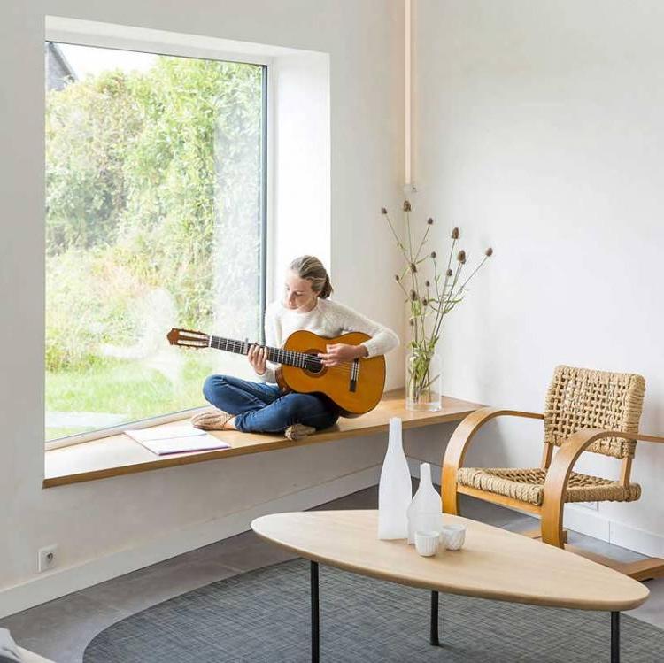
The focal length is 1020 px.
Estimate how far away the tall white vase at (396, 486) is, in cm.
289.8
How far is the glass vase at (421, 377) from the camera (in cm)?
457.0
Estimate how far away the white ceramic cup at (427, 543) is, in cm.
273.2
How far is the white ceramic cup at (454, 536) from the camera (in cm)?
277.9
